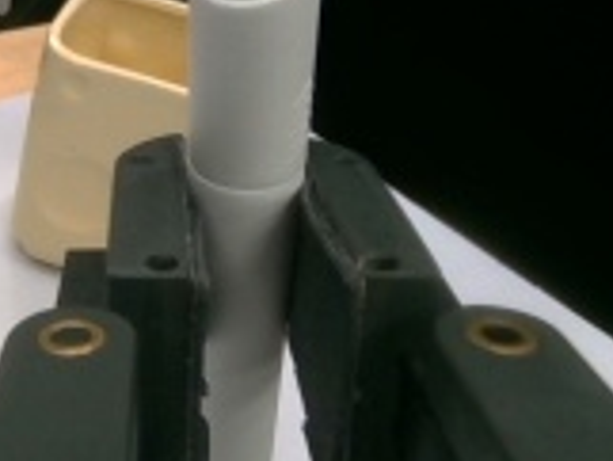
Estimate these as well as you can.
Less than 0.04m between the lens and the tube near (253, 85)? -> No
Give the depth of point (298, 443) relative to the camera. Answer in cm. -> 34.4cm
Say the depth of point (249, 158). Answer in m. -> 0.091m
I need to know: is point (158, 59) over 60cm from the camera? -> No
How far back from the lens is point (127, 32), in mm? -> 366mm
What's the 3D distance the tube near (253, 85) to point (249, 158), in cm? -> 0.9cm
